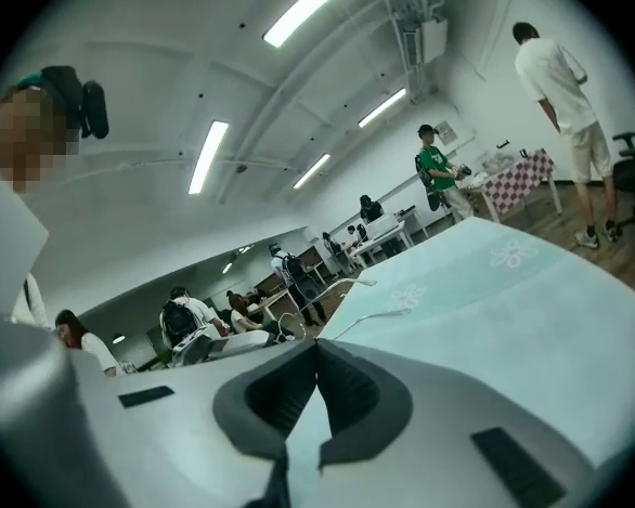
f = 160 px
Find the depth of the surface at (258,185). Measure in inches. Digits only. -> 164.5
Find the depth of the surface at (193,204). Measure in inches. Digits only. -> 122.0
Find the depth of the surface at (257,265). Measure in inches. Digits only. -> 211.5
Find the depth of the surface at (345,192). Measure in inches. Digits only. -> 184.4
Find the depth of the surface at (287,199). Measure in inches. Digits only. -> 220.1
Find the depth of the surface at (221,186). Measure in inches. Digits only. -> 127.0
